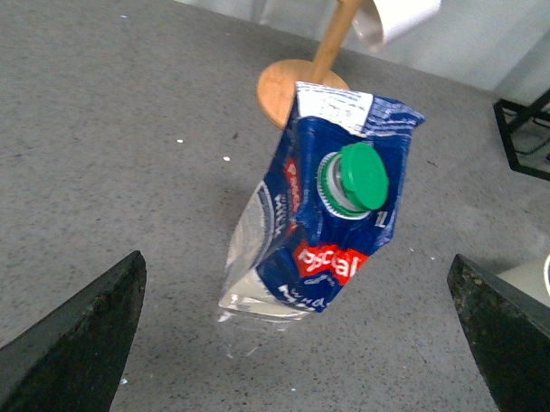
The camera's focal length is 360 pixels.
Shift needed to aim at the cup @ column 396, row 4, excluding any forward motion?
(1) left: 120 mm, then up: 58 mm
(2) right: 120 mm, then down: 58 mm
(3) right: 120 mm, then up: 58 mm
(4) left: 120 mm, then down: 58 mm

(3)

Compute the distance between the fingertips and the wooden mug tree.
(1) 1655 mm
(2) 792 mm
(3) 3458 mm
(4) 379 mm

(4)

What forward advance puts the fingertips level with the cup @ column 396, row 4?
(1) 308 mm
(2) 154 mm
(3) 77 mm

(1)

